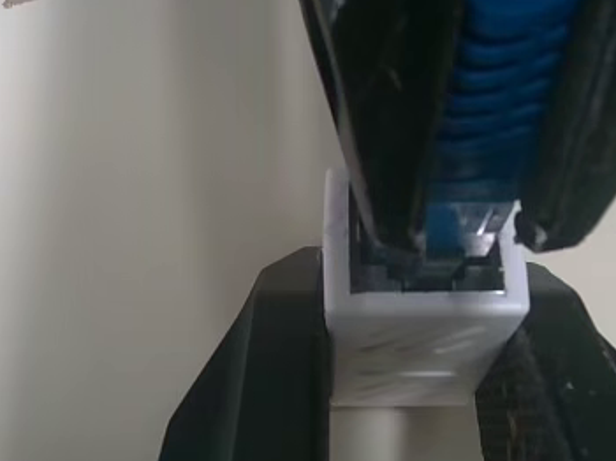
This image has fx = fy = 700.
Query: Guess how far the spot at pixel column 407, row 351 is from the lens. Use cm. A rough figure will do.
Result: 8 centimetres
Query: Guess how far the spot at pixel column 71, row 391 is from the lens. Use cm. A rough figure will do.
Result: 10 centimetres
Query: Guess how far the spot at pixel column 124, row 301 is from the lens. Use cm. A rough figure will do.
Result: 11 centimetres
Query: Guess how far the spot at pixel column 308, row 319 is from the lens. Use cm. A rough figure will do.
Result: 7 centimetres
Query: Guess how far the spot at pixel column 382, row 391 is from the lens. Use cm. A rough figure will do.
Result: 9 centimetres
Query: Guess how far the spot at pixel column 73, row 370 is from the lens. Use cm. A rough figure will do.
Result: 10 centimetres
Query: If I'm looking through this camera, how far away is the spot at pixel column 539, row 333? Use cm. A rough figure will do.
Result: 7 centimetres
